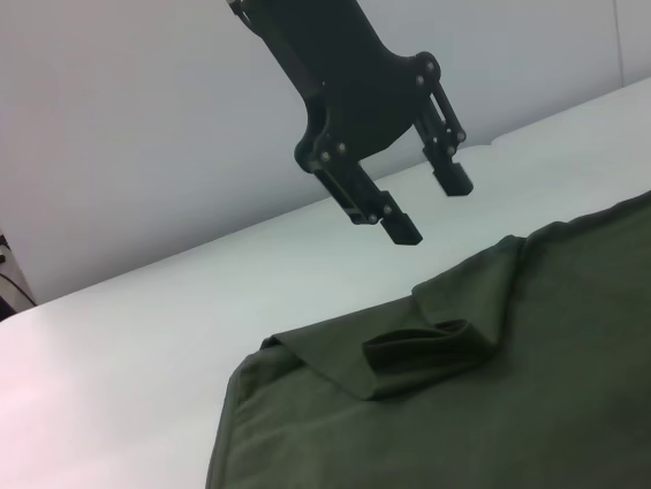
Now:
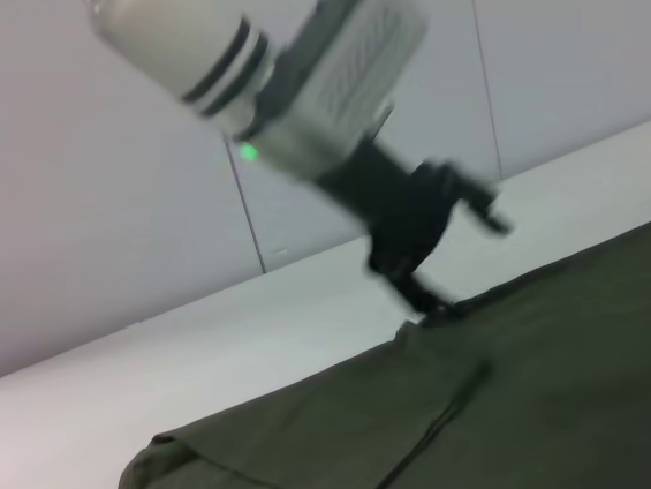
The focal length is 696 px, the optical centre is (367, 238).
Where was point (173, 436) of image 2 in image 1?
[279, 339]
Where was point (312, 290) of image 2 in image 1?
[415, 201]
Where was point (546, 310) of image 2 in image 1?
out of view
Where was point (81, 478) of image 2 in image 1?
[191, 379]
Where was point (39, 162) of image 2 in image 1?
[142, 64]
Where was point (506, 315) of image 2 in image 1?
[633, 233]
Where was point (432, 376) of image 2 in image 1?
[551, 296]
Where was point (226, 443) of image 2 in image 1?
[333, 353]
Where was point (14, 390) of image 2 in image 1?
[124, 291]
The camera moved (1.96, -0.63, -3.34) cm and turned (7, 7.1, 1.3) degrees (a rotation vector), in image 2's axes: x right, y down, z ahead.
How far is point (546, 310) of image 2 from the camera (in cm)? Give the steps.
Same point in image 1: out of view, so can't triangulate
Estimated depth: about 59.5 cm
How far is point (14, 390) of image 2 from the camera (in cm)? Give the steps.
Same point in image 1: (124, 291)
Lens distortion: small
Without the rotation = (124, 291) rotated by (-7, -7.1, -1.3) degrees = (19, 390)
Disparity in x = 19 - 14 = 5 px, too small to triangulate
Estimated depth: about 71.5 cm
